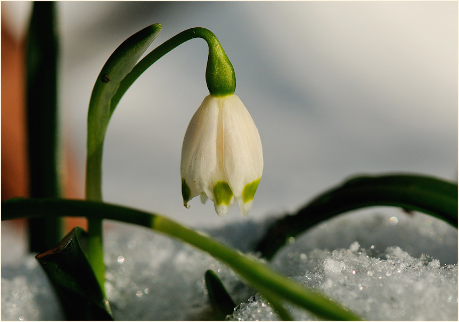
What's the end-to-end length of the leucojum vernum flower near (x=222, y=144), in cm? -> 4.1 cm
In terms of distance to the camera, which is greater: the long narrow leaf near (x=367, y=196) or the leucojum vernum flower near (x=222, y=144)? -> The long narrow leaf
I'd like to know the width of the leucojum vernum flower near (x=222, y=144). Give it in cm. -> 1.8 cm
